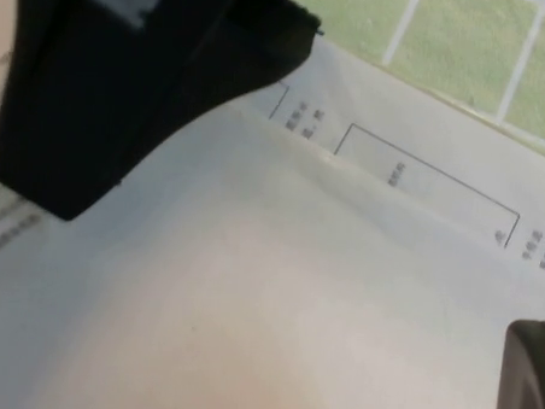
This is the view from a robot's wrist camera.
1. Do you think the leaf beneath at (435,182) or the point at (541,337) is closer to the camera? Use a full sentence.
Weighing the leaf beneath at (435,182) against the point at (541,337) for camera distance, the nearer is the point at (541,337).
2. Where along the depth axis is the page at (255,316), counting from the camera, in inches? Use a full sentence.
The estimated depth of the page at (255,316) from the camera is 7.8 inches.
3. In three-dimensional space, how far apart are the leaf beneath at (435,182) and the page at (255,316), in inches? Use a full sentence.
The distance from the leaf beneath at (435,182) to the page at (255,316) is 2.7 inches.
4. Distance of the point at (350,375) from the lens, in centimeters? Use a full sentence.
The estimated depth of the point at (350,375) from the camera is 19.4 centimeters.
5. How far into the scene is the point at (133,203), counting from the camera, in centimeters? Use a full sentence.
From the viewpoint of this photo, the point at (133,203) is 20.7 centimeters away.
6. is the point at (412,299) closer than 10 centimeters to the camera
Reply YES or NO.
NO.
